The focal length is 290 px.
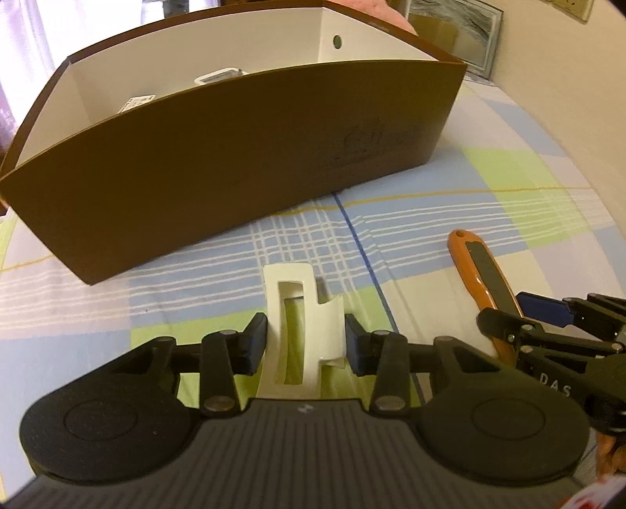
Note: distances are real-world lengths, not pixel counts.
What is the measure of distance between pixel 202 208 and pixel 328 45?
31.6 centimetres

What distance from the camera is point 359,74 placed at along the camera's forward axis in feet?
0.505

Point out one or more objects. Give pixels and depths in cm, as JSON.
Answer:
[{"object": "brown box", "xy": [243, 156], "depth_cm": 16.8}]

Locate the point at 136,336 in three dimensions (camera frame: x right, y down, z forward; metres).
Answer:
(-0.115, 0.060, 0.169)

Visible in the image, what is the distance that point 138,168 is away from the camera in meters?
0.136

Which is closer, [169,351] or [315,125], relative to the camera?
[169,351]

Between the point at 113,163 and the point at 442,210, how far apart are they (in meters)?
0.257

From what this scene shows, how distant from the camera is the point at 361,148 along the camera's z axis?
21.3 cm

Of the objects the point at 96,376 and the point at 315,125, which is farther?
the point at 315,125

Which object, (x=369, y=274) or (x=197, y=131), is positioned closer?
(x=197, y=131)

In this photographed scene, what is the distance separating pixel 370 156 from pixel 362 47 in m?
0.175

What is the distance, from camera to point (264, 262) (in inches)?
8.23

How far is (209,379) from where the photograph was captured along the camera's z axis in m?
0.071

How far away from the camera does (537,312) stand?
0.164m

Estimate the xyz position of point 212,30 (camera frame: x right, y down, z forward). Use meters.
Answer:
(-0.114, -0.269, 0.270)

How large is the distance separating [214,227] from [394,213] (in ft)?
0.482

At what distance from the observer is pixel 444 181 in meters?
0.268

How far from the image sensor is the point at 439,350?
0.086 m
